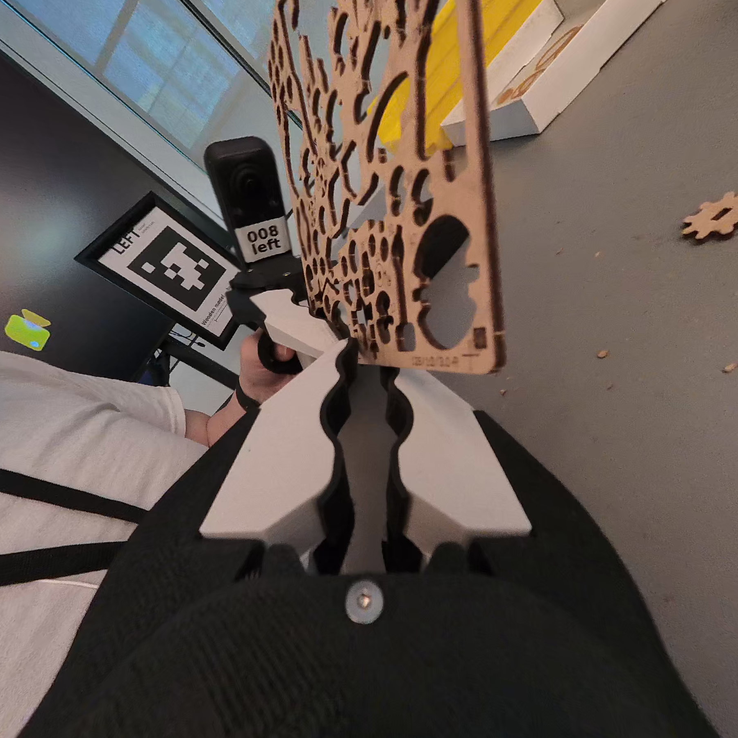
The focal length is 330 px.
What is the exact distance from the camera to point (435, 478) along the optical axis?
0.074 m

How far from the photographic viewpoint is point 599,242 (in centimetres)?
16.8

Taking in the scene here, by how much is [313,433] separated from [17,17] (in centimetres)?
337.6

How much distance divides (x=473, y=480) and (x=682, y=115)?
23.3 centimetres

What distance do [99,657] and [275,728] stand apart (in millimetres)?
29

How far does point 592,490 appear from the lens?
0.111 metres

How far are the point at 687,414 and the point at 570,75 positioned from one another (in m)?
0.295

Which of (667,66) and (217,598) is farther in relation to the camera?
(667,66)

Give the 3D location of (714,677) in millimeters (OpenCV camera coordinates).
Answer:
(78, 70, 73)

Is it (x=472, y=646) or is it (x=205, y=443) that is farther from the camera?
(x=205, y=443)

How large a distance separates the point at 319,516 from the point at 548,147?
0.315 m

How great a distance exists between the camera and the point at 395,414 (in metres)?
0.104

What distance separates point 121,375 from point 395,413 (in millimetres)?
1794

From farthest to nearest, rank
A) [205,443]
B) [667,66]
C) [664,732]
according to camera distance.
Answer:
[205,443], [667,66], [664,732]

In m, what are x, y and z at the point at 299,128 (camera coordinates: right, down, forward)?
(-0.511, -1.770, 2.456)

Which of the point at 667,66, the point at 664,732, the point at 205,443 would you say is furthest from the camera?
the point at 205,443

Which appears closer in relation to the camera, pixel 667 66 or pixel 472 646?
pixel 472 646

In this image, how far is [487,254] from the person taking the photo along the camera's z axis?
6.2 centimetres

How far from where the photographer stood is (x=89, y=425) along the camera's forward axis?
28.3cm

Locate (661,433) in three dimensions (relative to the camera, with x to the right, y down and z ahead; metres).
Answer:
(0.094, 0.021, 0.106)

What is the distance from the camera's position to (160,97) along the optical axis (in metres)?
2.234

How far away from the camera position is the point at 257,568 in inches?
2.39

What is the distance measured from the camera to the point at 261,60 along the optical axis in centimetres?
222.2
